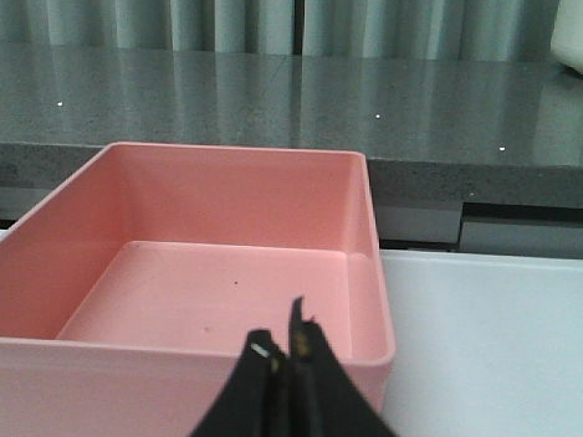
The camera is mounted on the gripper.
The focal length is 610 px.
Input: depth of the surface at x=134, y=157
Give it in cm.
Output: 56.9 centimetres.
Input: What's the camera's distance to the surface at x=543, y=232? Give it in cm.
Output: 60.4 centimetres.
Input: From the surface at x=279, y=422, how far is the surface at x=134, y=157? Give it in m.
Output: 0.508 metres.
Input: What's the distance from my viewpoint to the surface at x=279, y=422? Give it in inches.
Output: 3.6 inches.
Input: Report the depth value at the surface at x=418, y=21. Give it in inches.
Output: 44.4 inches.
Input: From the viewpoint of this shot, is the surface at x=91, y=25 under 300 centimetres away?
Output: Yes.
